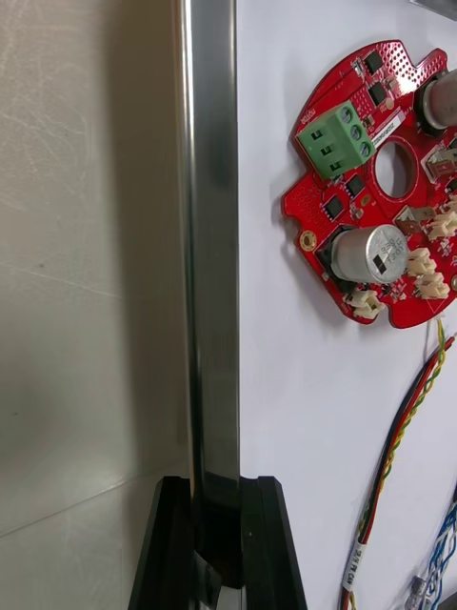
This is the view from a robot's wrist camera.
point 431,110/point 33,213 closer to camera: point 33,213
point 22,178/point 164,441 closer to camera: point 22,178
point 287,163/point 148,79 closer to camera: point 148,79
